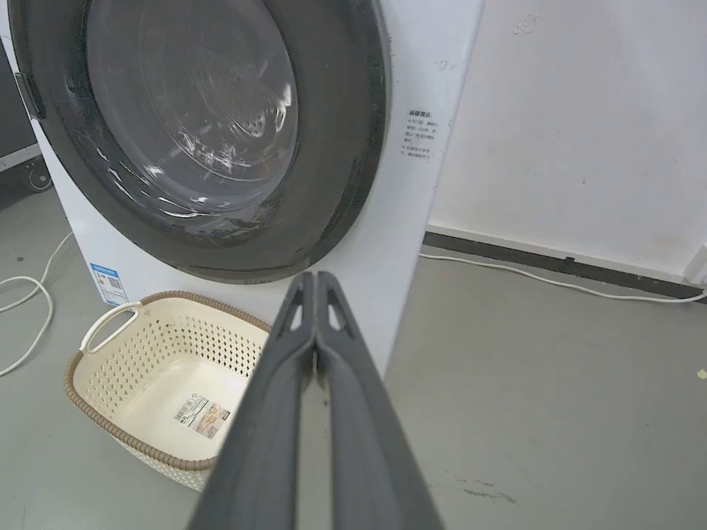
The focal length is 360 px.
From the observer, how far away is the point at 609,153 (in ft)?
2.74

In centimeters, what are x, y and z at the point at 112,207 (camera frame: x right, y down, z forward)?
(-36.1, -8.7, 49.6)

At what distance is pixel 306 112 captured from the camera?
35.5 cm

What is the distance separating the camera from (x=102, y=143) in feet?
1.52

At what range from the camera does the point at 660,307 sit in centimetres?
95.5

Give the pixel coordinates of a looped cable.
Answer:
[48,308]

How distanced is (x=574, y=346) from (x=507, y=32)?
0.67m

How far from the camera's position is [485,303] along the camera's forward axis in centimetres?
90.8

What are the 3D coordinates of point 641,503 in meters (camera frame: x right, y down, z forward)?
(0.437, 0.363, 0.578)

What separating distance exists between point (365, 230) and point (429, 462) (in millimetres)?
393

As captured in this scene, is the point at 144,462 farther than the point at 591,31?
No

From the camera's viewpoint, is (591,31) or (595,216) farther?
(595,216)

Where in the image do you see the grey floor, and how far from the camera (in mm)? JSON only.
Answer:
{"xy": [573, 412], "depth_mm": 694}

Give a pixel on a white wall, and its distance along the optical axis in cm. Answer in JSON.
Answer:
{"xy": [610, 110], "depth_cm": 79.0}

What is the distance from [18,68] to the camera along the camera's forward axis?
401 millimetres

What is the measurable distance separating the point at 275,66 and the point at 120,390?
556 millimetres

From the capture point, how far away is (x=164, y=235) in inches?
19.49

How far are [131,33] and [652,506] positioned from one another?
991 millimetres

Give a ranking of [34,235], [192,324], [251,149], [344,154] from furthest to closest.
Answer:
[34,235]
[192,324]
[251,149]
[344,154]

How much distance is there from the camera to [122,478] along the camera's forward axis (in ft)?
1.62
